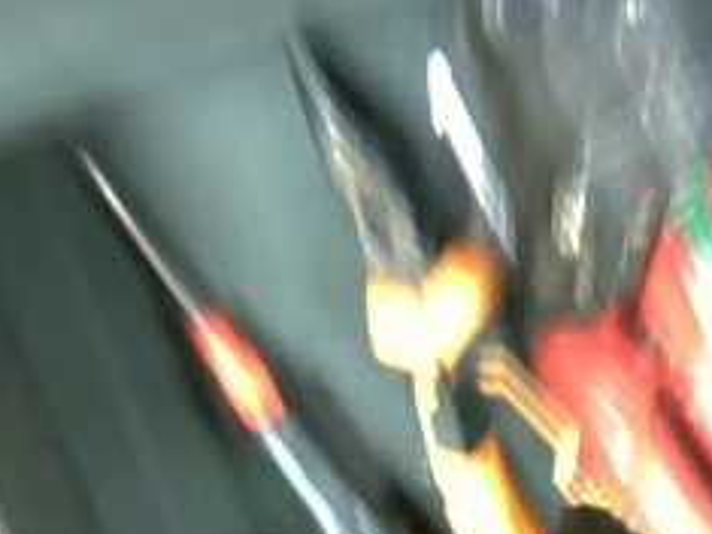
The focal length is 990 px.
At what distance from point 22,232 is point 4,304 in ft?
0.059

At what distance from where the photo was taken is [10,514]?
17.7 cm

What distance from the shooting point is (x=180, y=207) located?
23.0 cm

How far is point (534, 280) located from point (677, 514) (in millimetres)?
60

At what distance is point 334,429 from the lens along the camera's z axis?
25.1 centimetres

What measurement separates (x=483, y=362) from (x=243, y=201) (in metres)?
0.069

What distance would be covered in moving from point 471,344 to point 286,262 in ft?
0.158

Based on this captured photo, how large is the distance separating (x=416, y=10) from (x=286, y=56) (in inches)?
1.23

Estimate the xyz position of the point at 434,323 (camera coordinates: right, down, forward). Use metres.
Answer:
(0.018, 0.013, 0.239)

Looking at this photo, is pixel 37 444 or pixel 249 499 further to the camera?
pixel 249 499

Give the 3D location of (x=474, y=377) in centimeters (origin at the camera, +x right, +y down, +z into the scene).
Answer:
(2.8, 2.6, 24.3)

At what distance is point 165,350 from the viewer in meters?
0.238

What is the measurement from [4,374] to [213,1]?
111mm

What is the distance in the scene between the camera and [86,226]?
227 mm

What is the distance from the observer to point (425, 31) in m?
0.222

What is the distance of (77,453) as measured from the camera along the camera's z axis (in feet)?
0.790

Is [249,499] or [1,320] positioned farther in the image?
[249,499]

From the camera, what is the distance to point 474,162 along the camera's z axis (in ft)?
0.748

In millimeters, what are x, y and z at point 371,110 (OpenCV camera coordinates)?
(3, -36, 228)

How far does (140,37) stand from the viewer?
14.1cm
